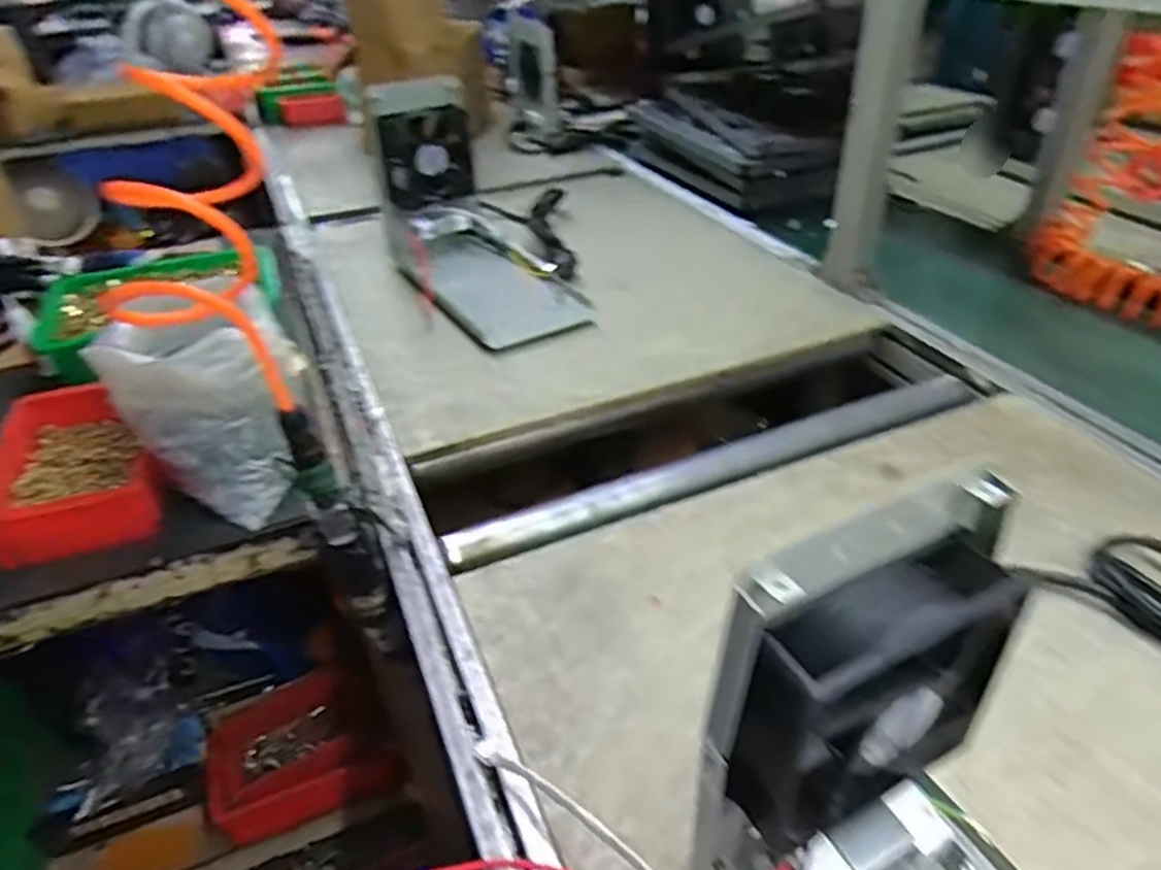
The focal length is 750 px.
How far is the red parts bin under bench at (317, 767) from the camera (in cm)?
87.4
